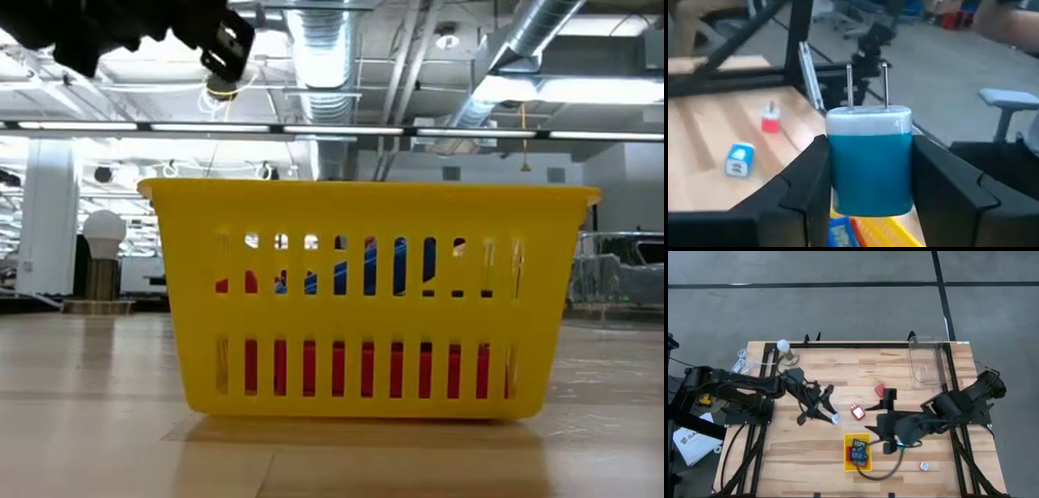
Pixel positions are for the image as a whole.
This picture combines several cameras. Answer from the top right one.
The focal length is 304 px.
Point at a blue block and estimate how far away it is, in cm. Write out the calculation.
Location: (870, 159)
Edge pixels: (868, 107), (871, 215)
Size in the image = √((871 - 868)² + (215 - 107)²) = 108 px
Actual size ≈ 3.6 cm
Distance from the camera = focal length · actual size / size in the image = 304 · 3.6 / 108 = 10.1 cm
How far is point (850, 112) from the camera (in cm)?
10.6
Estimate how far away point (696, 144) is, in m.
0.476
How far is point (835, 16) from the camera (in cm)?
457.0
